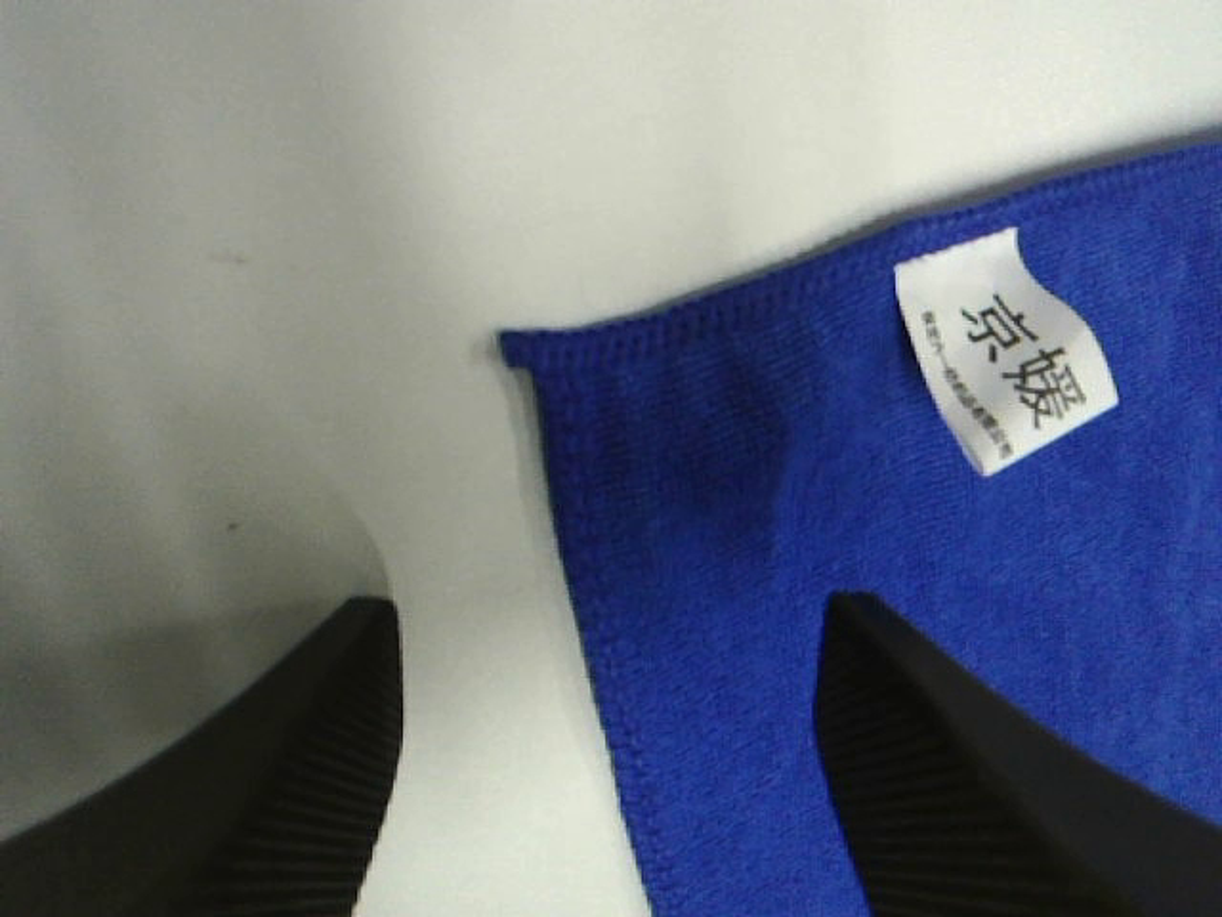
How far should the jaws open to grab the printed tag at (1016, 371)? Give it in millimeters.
about 24 mm

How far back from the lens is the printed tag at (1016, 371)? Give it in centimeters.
about 14.4 cm

